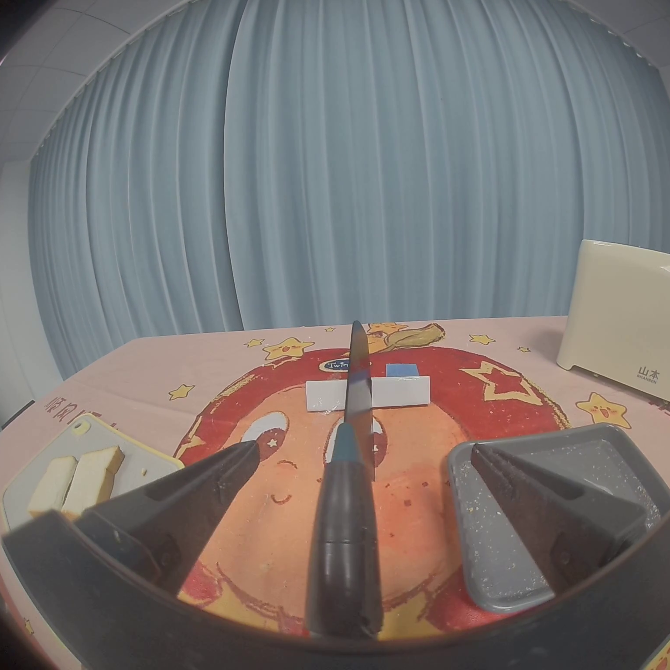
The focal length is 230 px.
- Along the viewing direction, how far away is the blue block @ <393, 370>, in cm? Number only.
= 26.8
